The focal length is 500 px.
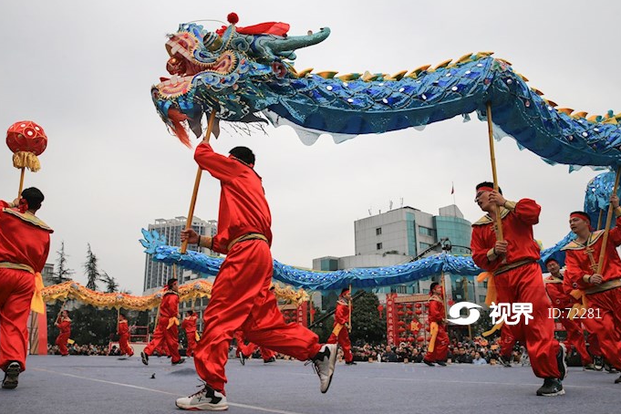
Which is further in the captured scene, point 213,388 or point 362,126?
point 362,126

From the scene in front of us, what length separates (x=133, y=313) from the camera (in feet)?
165

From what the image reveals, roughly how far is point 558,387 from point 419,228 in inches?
2386

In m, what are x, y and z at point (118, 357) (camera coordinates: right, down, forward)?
(-7.30, 5.72, 18.69)

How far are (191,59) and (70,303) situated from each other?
43.1 m

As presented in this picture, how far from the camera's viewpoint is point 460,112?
577cm

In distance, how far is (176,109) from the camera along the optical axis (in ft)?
16.3

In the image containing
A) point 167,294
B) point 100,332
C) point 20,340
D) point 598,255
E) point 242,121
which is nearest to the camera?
point 20,340

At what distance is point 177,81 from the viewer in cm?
495

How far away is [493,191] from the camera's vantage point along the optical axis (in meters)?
4.83

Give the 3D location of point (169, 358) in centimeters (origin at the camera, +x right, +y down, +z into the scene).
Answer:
(-482, 518, 1686)

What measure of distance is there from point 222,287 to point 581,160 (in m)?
5.49

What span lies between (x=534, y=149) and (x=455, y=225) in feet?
203

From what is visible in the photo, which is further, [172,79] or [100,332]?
[100,332]

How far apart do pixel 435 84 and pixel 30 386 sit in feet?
16.9

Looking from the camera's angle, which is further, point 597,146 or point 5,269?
point 597,146

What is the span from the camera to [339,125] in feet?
18.1

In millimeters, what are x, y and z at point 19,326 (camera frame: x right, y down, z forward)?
(-2683, 1097, 4517)

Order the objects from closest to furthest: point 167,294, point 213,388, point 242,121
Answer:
1. point 213,388
2. point 242,121
3. point 167,294

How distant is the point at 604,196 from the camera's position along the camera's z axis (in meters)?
8.50

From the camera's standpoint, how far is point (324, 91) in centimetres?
536

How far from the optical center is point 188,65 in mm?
5197

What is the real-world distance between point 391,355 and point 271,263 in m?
15.7
